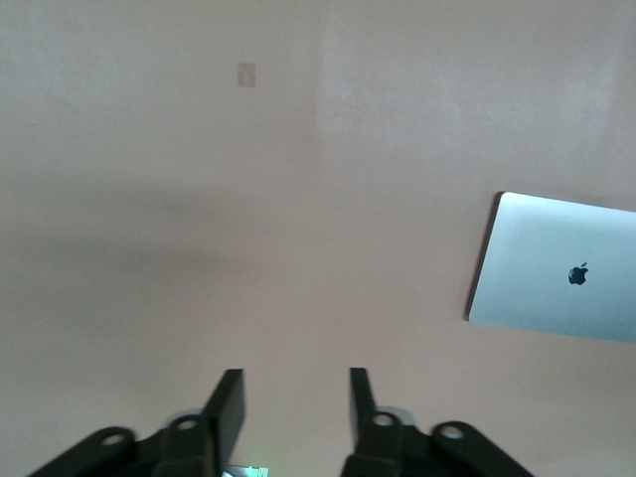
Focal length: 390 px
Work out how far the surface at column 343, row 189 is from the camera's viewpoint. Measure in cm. 55.6 centimeters
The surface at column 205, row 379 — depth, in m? 0.628 meters
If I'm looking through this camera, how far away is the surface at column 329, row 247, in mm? 578 millimeters
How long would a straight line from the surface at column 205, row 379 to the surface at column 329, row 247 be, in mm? 300 millimeters
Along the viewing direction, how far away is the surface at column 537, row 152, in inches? 21.7 inches
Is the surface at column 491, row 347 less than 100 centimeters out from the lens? Yes
